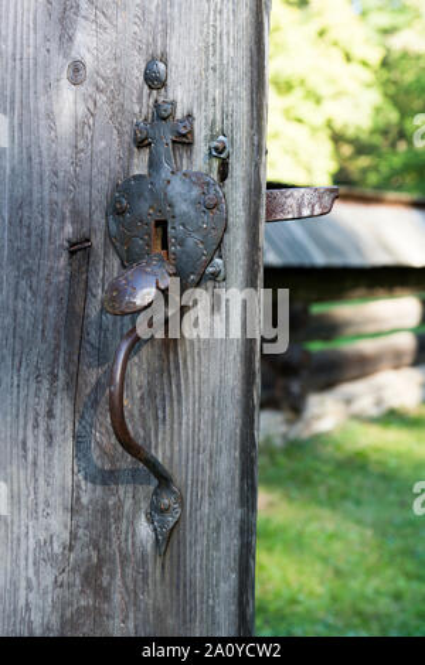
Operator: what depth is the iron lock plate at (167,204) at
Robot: Approximately 0.771 m.
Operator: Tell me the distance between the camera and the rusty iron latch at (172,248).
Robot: Close to 0.770 m.
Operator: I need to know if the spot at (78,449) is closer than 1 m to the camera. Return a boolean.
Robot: True
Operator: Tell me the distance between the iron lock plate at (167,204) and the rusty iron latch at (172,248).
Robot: Roughly 0.032 m in a straight line.
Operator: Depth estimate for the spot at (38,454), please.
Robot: Maybe 0.819 m.
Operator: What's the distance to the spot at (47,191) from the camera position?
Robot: Roughly 0.808 m.
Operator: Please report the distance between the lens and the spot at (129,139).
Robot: The depth is 0.788 m.
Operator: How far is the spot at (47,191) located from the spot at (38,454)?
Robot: Just about 0.202 m.
